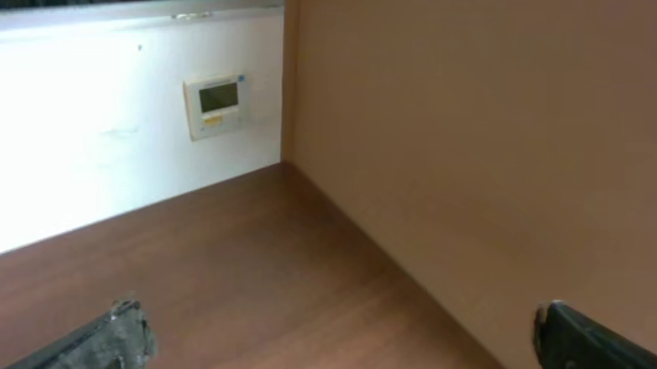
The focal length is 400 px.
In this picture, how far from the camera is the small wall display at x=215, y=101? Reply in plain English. That's 81.6 cm.
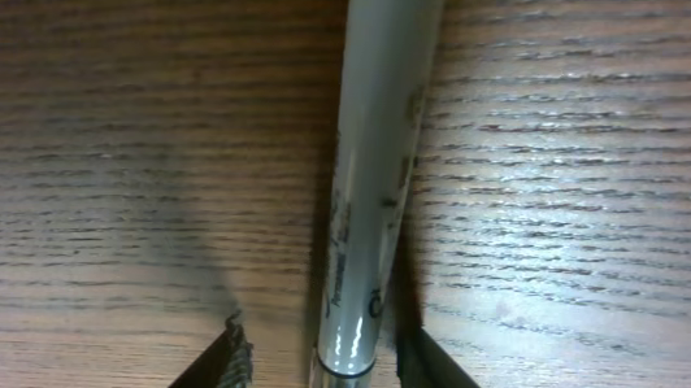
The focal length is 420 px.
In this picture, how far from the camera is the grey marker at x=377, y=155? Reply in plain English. That's 6.2 cm.
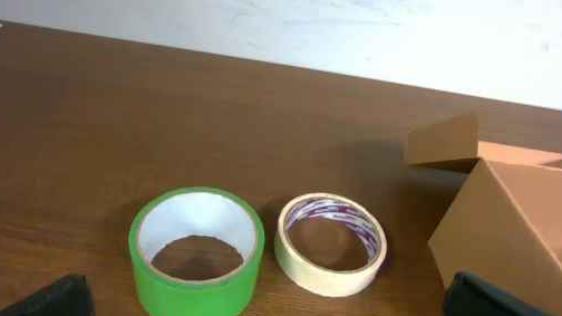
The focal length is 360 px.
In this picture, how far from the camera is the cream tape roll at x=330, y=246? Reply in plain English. That's 31.4 cm.
